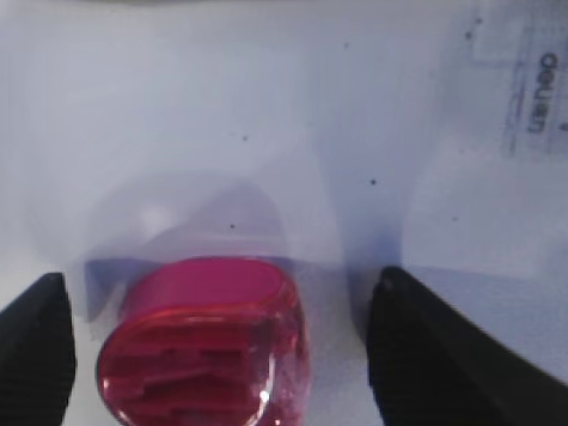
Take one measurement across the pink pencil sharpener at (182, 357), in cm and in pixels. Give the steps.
True span ≈ 4.0 cm
Edges: (98, 357), (309, 357)
Span in pixels = 309 - 98 = 211 px
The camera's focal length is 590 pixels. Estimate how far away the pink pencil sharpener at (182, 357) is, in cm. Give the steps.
Distance = focal length · true span / span in pixels = 590 · 4.0 / 211 = 11.2 cm
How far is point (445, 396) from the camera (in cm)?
8.6
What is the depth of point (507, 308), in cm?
11.7
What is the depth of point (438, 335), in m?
0.09
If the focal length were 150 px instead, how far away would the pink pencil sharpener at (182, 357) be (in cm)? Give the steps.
Distance = focal length · true span / span in pixels = 150 · 4.0 / 211 = 2.8 cm
